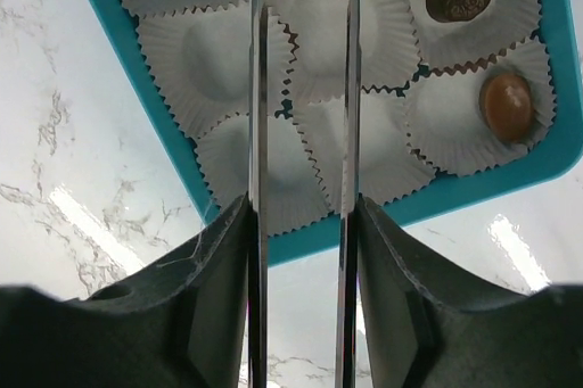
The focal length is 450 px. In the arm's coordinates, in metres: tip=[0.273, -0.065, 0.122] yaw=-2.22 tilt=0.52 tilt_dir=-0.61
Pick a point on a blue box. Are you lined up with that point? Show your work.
Blue box: at (449, 194)
Spot straight below the gripper: (306, 131)
Offset right in the image ≈ 0.073 m
Offset up in the image ≈ -0.030 m
Image right, in the arm's axes = (cos(yaw), sin(yaw)) = (cos(-2.22), sin(-2.22)) = (-0.605, -0.797)
Image up, in the arm's axes = (-sin(yaw), cos(yaw)) = (0.797, -0.605)
Move = offset right · image right + offset up · image up = 0.073 · (-0.605, -0.797) + (-0.030) · (0.797, -0.605) = (-0.068, -0.040) m
New position = tip + move = (0.273, -0.065) + (-0.068, -0.040) = (0.205, -0.105) m
Distance to move = √((-0.068)² + (-0.040)²) = 0.079 m
Lined up (within 0.02 m)? 0.079 ≥ 0.02, so no
